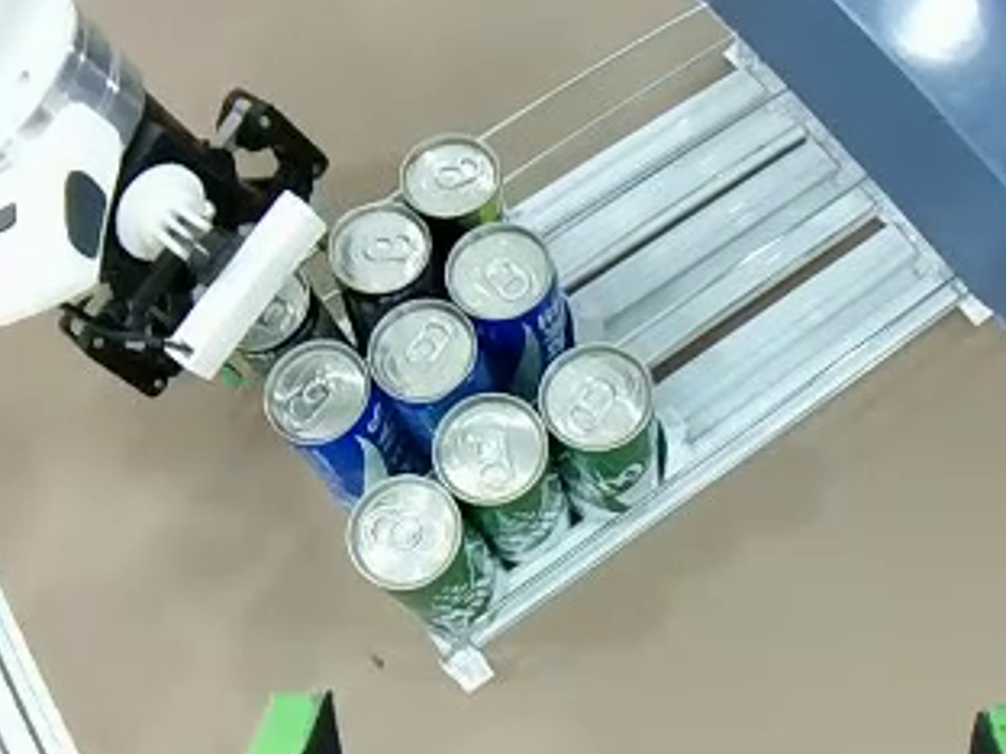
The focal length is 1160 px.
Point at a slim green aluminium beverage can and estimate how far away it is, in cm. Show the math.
Location: (594, 385)
Endpoints: (558, 443), (653, 411)
Apparent size = √((653 − 558)² + (443 − 411)²) = 100 px
Physical size ≈ 4.4 cm
Depth = focal length × physical size ÷ apparent size = 1160 × 4.4 ÷ 100 = 51.0 cm
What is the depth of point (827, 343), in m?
0.665
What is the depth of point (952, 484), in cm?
63.9
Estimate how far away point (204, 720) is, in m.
0.614
